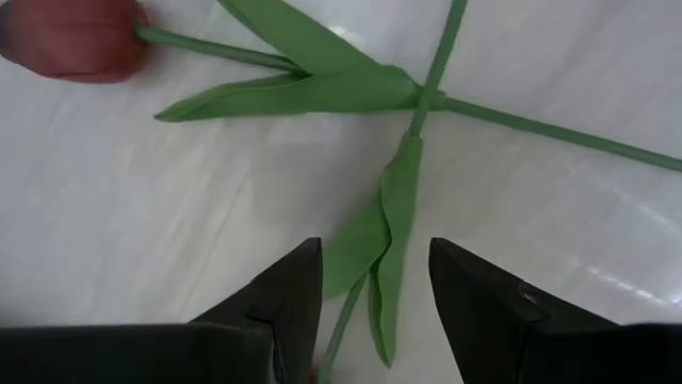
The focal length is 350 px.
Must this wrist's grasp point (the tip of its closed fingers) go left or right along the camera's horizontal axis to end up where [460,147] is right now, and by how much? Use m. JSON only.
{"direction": "right", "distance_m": 0.036}

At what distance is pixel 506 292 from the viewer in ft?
0.227

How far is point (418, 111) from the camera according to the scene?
133 millimetres

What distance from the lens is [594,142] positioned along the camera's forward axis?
0.439 ft

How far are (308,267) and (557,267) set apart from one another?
0.119m

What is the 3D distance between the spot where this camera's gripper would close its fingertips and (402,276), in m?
0.047

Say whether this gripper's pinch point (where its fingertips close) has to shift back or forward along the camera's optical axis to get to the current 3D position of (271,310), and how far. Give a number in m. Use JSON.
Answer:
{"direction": "back", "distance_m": 0.048}

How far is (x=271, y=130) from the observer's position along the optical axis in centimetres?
14.0

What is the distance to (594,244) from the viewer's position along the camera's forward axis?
0.143 m

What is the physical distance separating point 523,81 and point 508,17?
0.024 metres

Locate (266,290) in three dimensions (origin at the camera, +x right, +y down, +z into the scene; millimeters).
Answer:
(-16, 19, 70)

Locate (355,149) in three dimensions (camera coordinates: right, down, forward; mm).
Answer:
(4, -18, 140)

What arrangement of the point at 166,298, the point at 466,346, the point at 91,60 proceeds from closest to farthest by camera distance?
the point at 466,346 < the point at 91,60 < the point at 166,298

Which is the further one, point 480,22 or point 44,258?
point 44,258

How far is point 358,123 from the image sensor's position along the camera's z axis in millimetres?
137

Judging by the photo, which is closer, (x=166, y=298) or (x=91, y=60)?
(x=91, y=60)

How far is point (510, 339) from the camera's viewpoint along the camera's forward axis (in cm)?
6.3

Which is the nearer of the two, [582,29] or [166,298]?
[582,29]

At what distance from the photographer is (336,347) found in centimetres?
16.0

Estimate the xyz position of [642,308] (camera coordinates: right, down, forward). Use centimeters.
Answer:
(12.9, 4.9, 14.8)

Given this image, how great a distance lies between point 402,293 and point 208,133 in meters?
0.107

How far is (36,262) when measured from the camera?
15.9 centimetres

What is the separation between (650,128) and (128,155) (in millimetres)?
211

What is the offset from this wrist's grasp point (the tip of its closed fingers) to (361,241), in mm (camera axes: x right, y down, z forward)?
(-3, 0, 36)

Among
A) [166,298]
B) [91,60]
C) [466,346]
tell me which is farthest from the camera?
[166,298]

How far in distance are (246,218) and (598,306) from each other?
158 millimetres

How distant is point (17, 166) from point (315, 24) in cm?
14.4
